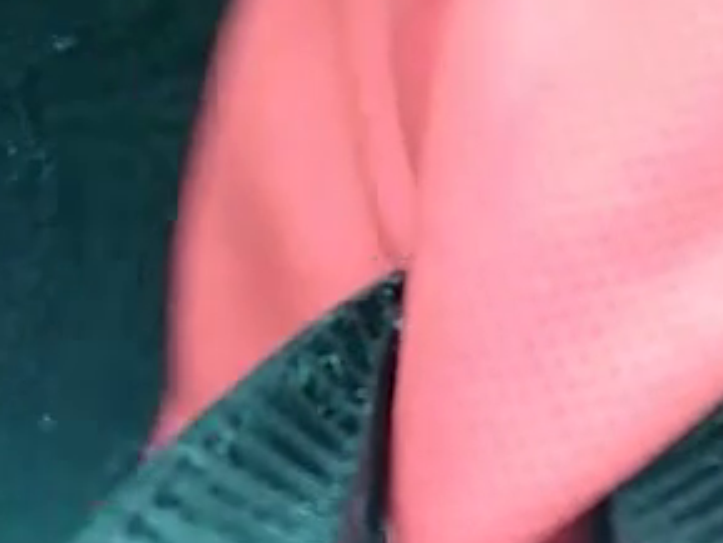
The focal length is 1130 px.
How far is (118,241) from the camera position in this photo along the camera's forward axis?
237 mm

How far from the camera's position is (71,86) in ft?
0.760

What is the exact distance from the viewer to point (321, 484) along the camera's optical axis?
101 millimetres

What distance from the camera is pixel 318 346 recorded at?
118 mm

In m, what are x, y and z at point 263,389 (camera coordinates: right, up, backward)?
(-0.009, -0.011, -0.112)

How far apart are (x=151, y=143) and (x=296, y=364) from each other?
124mm

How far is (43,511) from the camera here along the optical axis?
0.257 m

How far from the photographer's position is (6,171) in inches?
9.46

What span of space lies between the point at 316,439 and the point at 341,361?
12 mm

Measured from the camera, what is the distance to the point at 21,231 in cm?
24.3

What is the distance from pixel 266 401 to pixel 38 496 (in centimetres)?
16.0

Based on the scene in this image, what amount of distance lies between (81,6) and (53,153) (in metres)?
0.030

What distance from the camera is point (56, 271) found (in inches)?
9.56

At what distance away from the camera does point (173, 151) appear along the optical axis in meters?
0.229

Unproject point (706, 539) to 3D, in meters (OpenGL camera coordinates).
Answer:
(0.027, -0.021, -0.091)

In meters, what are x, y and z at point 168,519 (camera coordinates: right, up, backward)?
(-0.015, -0.019, -0.097)
